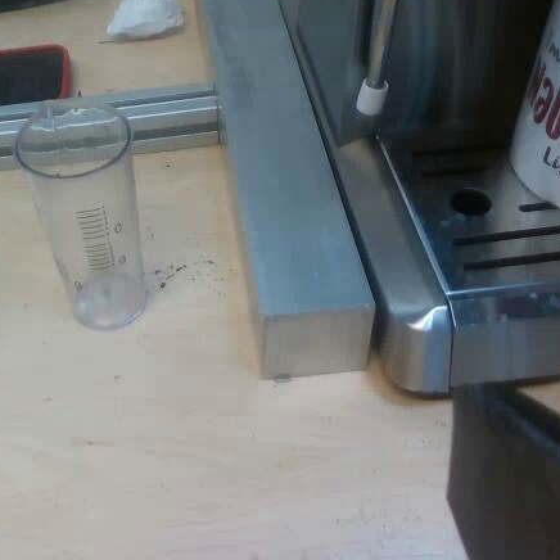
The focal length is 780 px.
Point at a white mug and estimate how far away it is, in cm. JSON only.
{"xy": [546, 111], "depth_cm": 34.6}
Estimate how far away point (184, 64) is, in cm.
56.1
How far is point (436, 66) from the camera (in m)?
0.385
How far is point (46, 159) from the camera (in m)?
0.362
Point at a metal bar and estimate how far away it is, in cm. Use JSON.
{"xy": [278, 162], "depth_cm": 41.1}
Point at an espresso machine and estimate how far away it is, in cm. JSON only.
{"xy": [443, 34], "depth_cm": 37.1}
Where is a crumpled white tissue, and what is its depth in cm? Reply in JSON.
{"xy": [147, 9], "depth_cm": 57.8}
